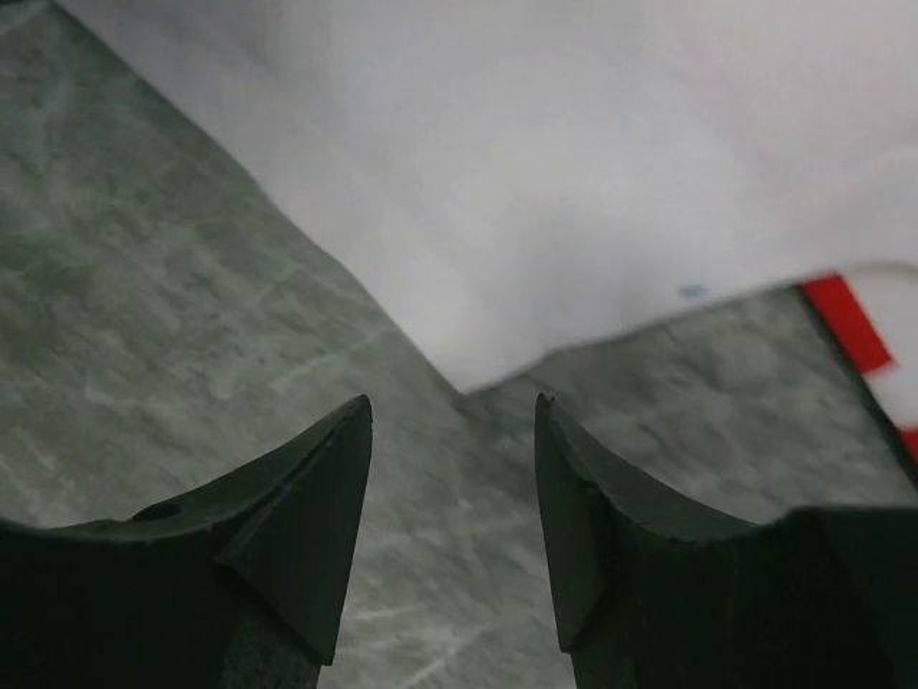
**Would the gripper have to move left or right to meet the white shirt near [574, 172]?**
right

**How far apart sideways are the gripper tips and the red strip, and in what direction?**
right: 10.8 centimeters

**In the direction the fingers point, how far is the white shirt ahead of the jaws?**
5.9 centimeters

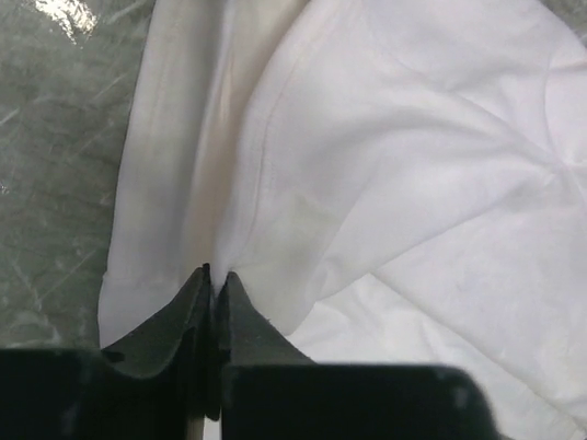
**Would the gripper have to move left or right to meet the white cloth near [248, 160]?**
right

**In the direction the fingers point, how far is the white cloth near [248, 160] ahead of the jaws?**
6.0 centimeters

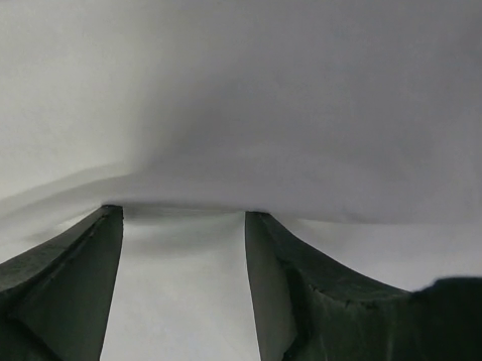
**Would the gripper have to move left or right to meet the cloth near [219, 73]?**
right

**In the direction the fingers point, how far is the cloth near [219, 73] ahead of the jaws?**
2.4 centimeters

